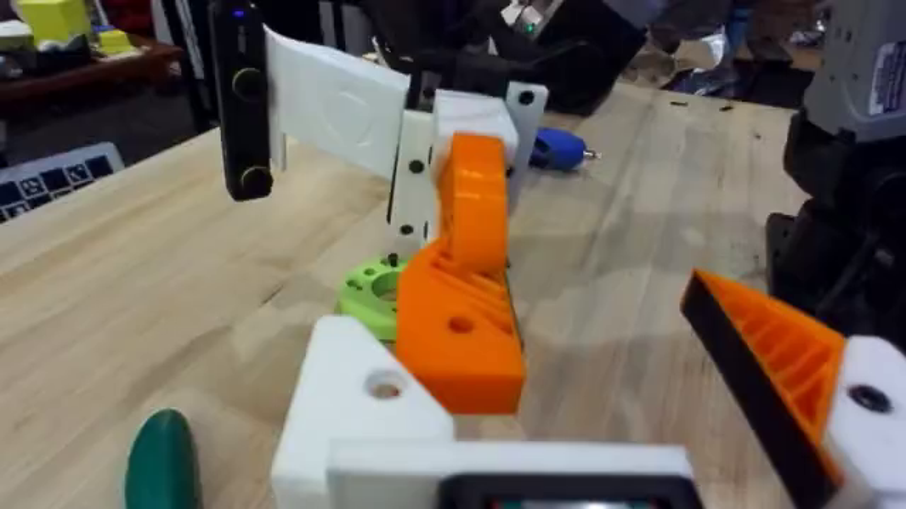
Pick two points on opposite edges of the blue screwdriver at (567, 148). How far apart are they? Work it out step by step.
Real size ≈ 4.5 cm
Opposite edges: (562, 170), (571, 133)
Size in pixels = √((571 − 562)² + (170 − 133)²) = 38 px
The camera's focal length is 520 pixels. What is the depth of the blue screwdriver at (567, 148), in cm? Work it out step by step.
Depth = focal length × real size ÷ size in pixels = 520 × 4.5 ÷ 38 = 61.6 cm
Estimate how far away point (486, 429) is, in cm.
33.5
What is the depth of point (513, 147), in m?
0.204
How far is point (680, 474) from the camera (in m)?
0.116
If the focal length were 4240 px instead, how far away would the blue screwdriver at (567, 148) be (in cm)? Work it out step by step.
Depth = focal length × real size ÷ size in pixels = 4240 × 4.5 ÷ 38 = 502.1 cm
